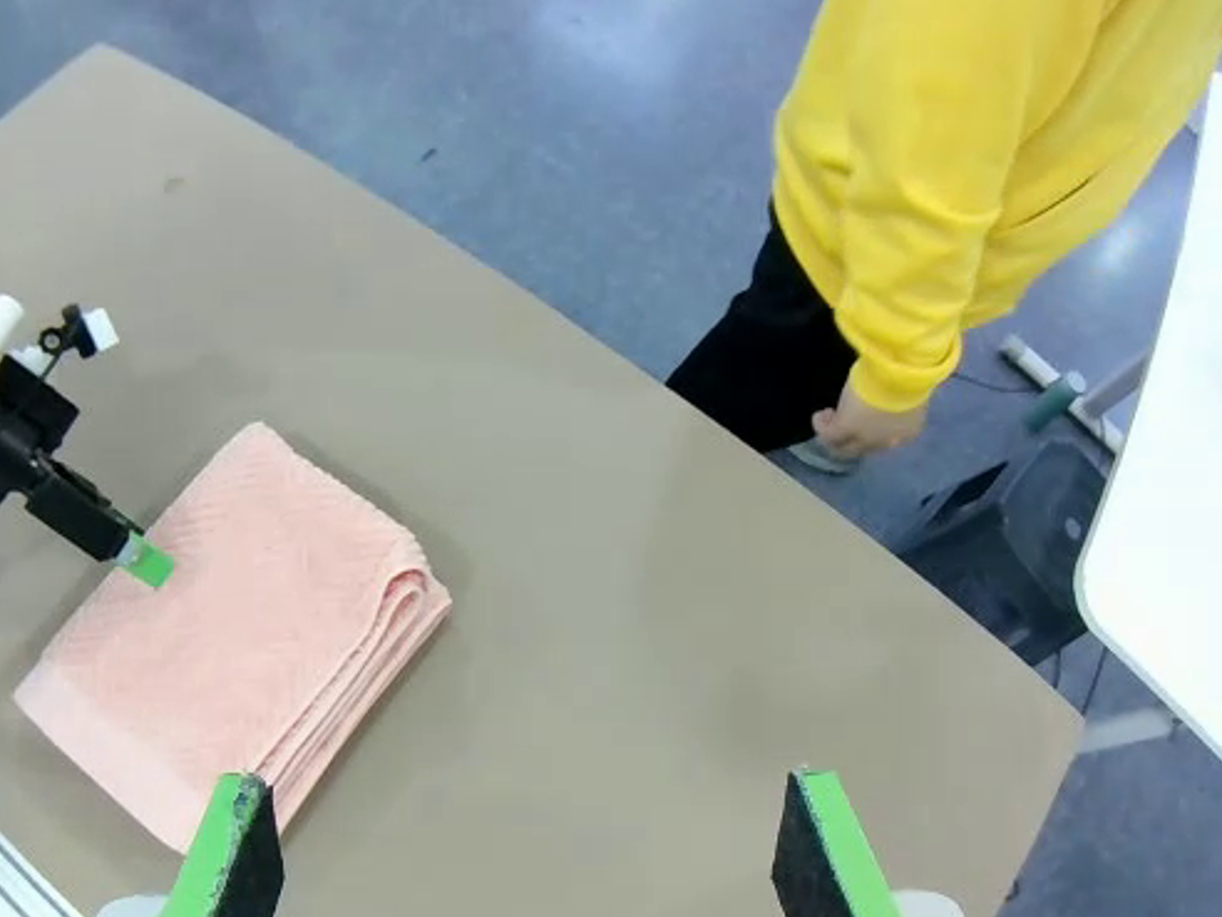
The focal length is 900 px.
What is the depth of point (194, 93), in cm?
79.0
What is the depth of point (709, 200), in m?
1.86
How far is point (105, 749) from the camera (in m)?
0.54
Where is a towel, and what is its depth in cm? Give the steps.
Position in the image: (247, 634)
Edges: (119, 801), (352, 492)
Size in the image = sqrt((352 - 119)^2 + (801 - 492)^2) = 387 px
True size ≈ 25.9 cm
Depth = focal length * true size / size in the image = 900 * 25.9 / 387 = 60.2 cm
